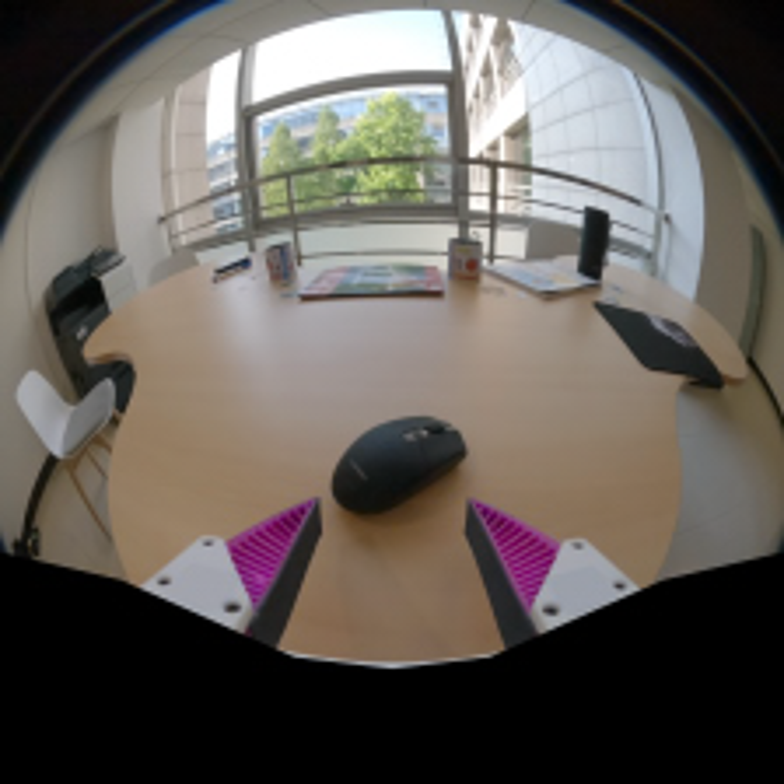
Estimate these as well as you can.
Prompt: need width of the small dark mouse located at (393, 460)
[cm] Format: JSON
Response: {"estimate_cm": 5.7}

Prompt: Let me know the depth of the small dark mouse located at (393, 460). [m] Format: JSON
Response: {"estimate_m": 0.207}

